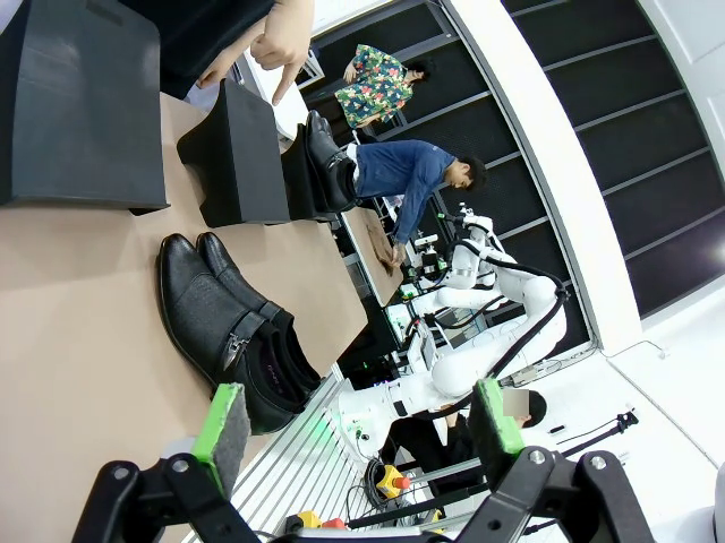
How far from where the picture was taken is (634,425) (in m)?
2.89

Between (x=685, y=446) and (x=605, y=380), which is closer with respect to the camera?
(x=685, y=446)

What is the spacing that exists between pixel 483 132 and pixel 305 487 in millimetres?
4764

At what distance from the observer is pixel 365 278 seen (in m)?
2.14

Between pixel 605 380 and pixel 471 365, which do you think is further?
pixel 605 380

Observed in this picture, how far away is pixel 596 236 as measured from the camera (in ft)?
13.98

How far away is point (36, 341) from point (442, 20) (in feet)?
18.07

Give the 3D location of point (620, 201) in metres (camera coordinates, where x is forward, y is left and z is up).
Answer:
(4.198, -3.095, 0.912)

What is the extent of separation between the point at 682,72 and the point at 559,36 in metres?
1.72

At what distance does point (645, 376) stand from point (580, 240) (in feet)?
5.68

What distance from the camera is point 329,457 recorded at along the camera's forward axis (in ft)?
3.15

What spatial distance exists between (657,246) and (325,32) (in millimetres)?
5079

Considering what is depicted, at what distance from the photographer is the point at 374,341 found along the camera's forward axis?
2172 millimetres

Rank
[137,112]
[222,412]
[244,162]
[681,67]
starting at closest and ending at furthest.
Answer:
[222,412]
[137,112]
[244,162]
[681,67]

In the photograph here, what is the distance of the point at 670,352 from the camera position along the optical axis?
11.577 feet

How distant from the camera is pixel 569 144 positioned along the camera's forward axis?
13.821 feet

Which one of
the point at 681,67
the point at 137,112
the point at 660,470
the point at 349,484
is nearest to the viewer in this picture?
the point at 137,112

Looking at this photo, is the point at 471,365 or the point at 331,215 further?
the point at 331,215

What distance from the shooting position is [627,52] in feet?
12.65

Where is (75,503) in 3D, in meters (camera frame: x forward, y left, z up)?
(0.231, 0.227, -0.179)

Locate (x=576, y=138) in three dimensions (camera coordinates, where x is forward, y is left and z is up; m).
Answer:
(4.186, -2.512, 1.638)

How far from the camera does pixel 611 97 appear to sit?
4.03 meters
